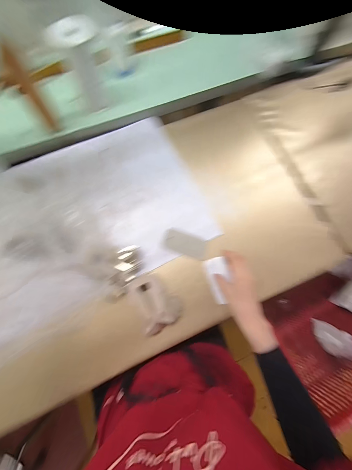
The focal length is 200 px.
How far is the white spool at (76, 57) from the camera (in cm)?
47.9
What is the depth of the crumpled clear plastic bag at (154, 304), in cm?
44.2
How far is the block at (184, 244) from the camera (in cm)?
49.2
